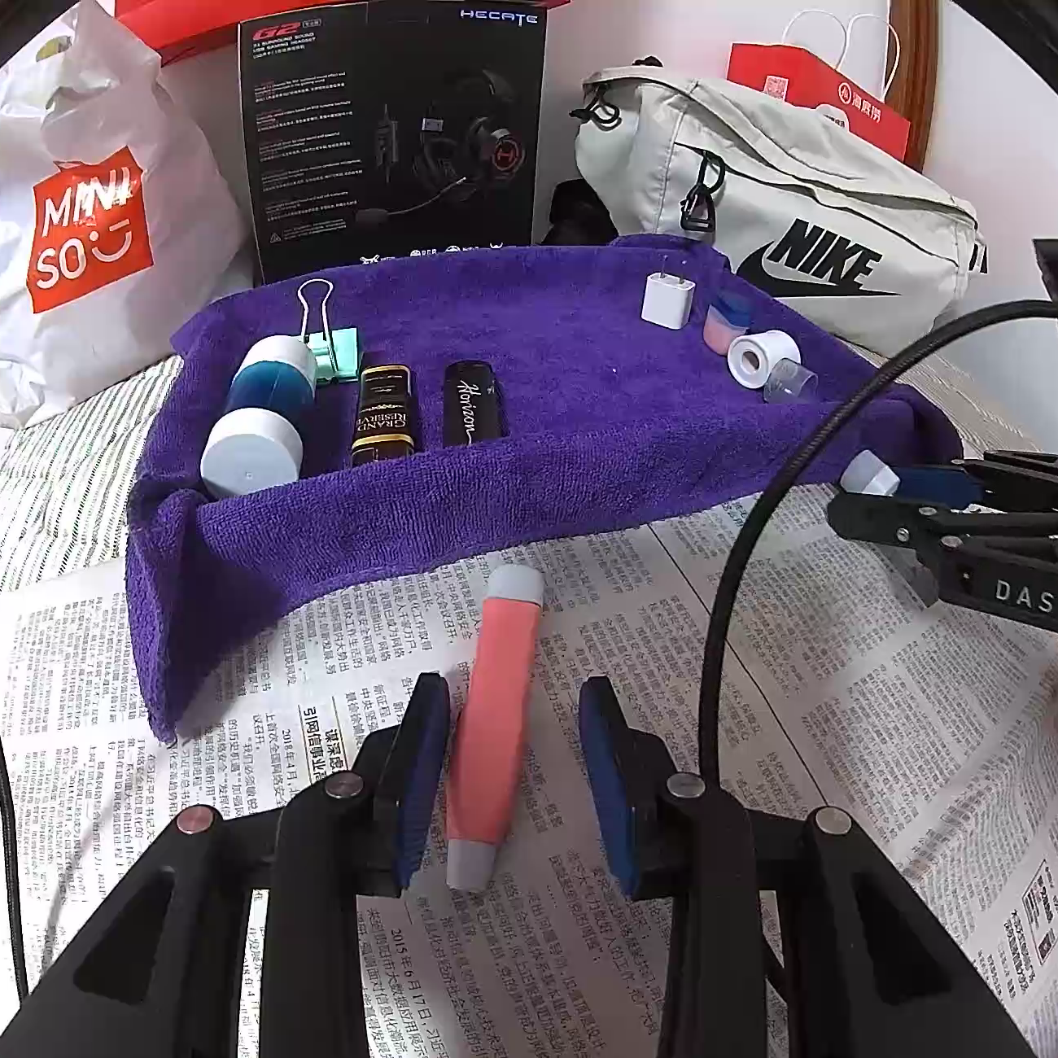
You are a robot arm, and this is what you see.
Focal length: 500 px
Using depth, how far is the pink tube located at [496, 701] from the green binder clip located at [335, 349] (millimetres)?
183 mm
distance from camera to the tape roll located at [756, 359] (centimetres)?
22.4 cm
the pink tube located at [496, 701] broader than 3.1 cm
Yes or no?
no
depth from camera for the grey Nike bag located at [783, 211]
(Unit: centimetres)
25.0 cm
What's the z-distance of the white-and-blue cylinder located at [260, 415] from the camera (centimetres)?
14.2 cm
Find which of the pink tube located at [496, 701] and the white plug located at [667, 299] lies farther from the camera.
the white plug
